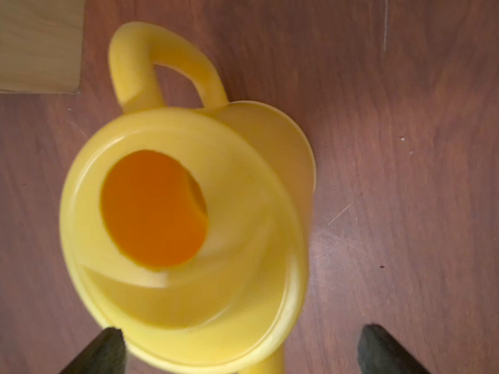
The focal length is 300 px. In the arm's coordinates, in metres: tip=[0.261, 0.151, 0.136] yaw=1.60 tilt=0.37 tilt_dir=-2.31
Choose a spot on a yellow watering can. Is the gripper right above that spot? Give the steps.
Yellow watering can: at (195, 313)
Where the gripper would land: (254, 322)
Offset right in the image ≈ -0.022 m
Offset up in the image ≈ 0.002 m
Image right, in the arm's axes = (cos(yaw), sin(yaw)) = (cos(1.60), sin(1.60)) = (-0.029, 1.000)
Image up, in the arm's axes = (-sin(yaw), cos(yaw)) = (-1.000, -0.029)
Move = offset right * image right + offset up * image up = -0.022 * (-0.029, 1.000) + 0.002 * (-1.000, -0.029) = (-0.001, -0.022) m
Target = tip + move = (0.261, 0.151) + (-0.001, -0.022) = (0.260, 0.129) m
Distance to move = sqrt((-0.001)^2 + (-0.022)^2) = 0.022 m
Lined up (within 0.02 m)? 0.022 >= 0.02, so no
